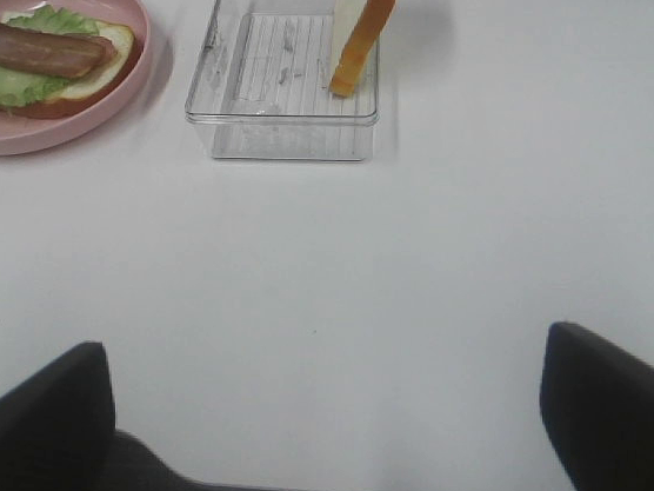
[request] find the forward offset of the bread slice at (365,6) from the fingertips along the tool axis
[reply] To be level with the bread slice at (365,6), the gripper must still advance 31.3 cm.
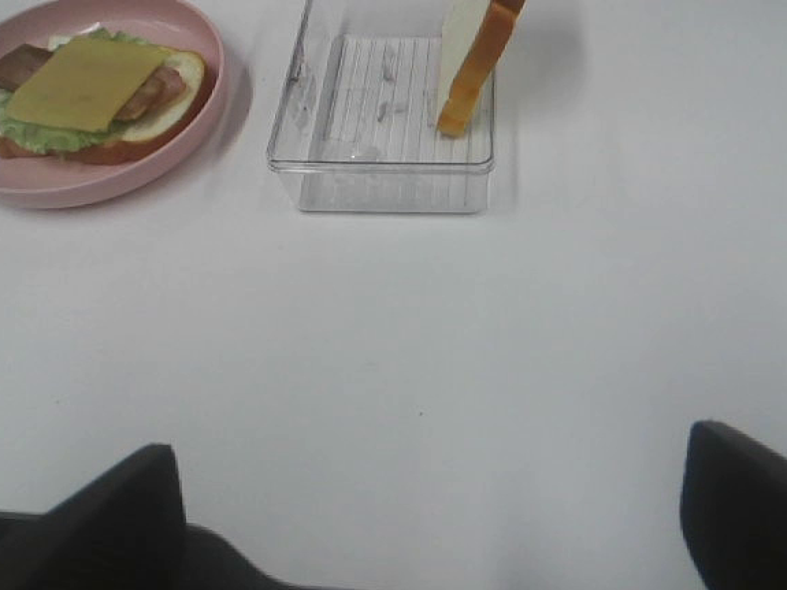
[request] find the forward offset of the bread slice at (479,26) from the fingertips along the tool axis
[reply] To be level with the bread slice at (479,26), the gripper must still advance 30.9 cm.
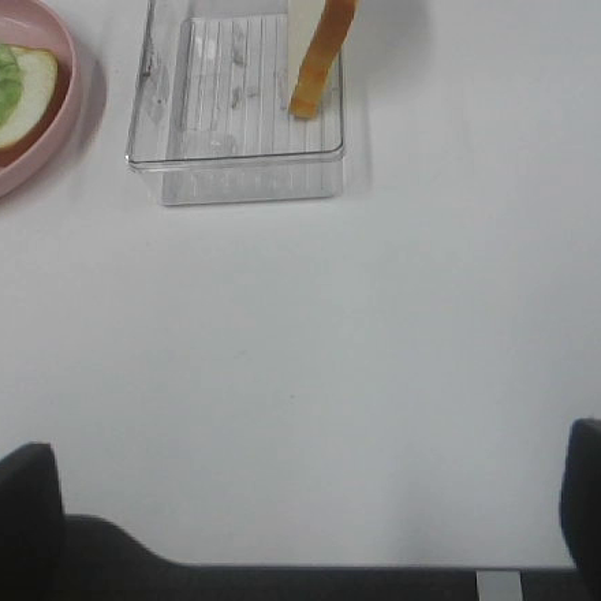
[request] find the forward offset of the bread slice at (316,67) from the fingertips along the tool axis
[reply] To be level with the bread slice at (316,67), the gripper must still advance 34.3 cm.
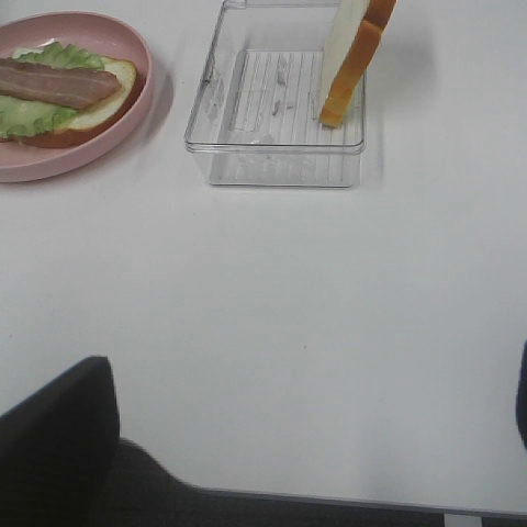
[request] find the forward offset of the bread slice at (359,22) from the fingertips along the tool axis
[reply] To be level with the bread slice at (359,22), the gripper must still advance 31.2 cm.
